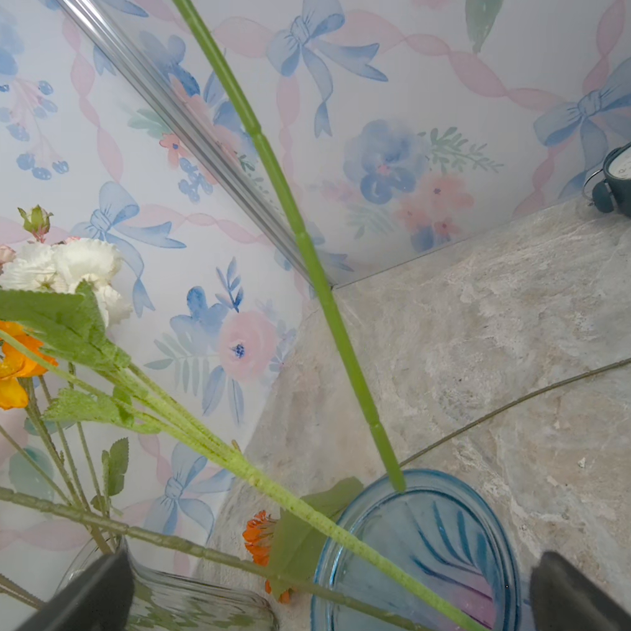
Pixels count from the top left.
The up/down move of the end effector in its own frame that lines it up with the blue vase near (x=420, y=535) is 9.6 centimetres down.
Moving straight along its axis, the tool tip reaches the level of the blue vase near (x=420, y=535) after 8.6 centimetres.
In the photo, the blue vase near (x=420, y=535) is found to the right of the gripper.
